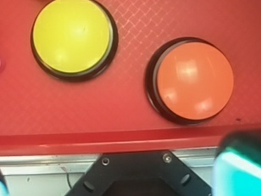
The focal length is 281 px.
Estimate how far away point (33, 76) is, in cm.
28.8
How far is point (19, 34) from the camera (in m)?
0.291
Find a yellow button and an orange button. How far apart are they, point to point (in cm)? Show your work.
Yellow button: at (74, 36), depth ≈ 25.9 cm
Orange button: at (193, 79), depth ≈ 25.8 cm
Difference across the image ≈ 11.8 cm
Depth difference = 25.9 - 25.8 = 0.1 cm
Straight-line distance = √(difference across the image² + depth difference²) = √(11.8² + 0.1²) = 11.8 cm
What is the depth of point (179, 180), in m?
0.267
